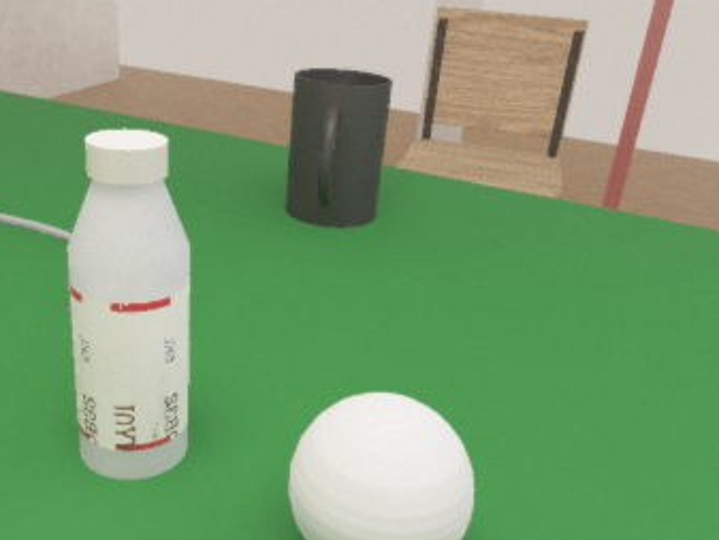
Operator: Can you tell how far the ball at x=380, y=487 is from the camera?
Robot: 24.0 centimetres.
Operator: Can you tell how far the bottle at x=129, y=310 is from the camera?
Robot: 27.4 centimetres.
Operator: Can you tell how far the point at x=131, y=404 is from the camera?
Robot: 29.1 centimetres.
